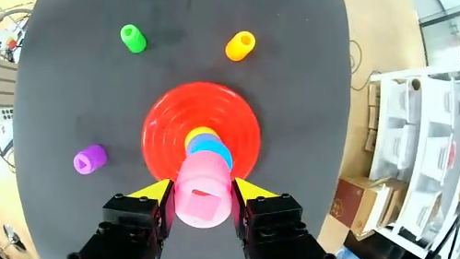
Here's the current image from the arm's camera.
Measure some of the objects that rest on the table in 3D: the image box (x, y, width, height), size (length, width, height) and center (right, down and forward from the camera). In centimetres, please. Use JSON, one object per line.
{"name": "green plastic cylinder", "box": [120, 24, 27, 29], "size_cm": [2.8, 2.7, 5.3], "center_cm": [-13.0, -12.1, 22.6]}
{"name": "purple plastic cylinder", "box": [74, 145, 33, 30], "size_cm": [3.6, 3.3, 5.6], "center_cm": [-19.8, 4.6, 23.1]}
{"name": "orange plastic cylinder", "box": [225, 31, 30, 31], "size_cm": [3.1, 3.0, 5.1], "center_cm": [1.4, -11.3, 25.6]}

